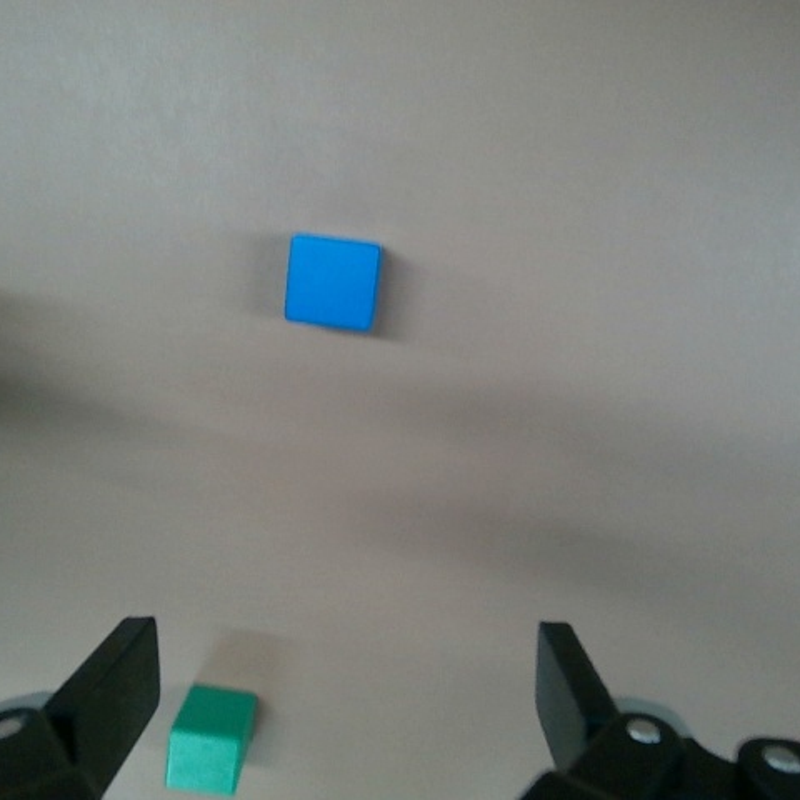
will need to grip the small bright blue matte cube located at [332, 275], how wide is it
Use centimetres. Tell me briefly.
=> I'd say 5 cm.
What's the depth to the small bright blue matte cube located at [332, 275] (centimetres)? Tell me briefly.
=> Somewhere near 36 cm.
